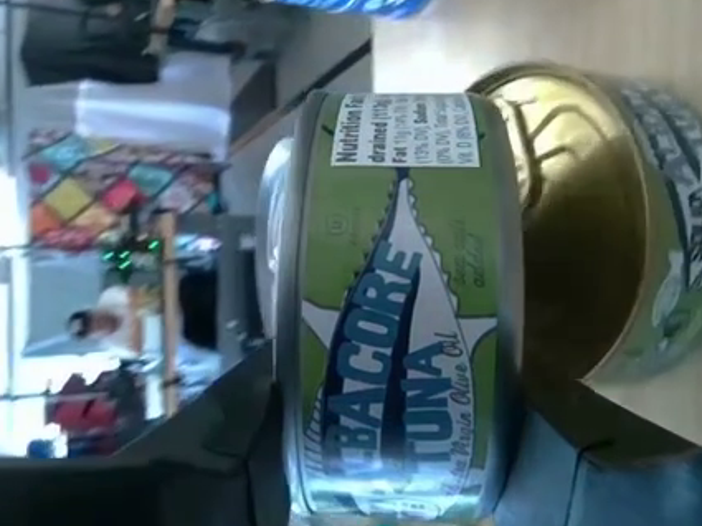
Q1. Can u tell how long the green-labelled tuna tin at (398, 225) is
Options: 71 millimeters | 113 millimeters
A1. 71 millimeters

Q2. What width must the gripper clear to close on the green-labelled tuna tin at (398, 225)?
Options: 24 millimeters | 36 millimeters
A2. 36 millimeters

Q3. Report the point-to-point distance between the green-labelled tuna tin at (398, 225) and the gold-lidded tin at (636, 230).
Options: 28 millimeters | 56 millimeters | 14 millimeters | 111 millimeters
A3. 56 millimeters

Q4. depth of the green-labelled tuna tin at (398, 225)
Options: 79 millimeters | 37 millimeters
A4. 79 millimeters

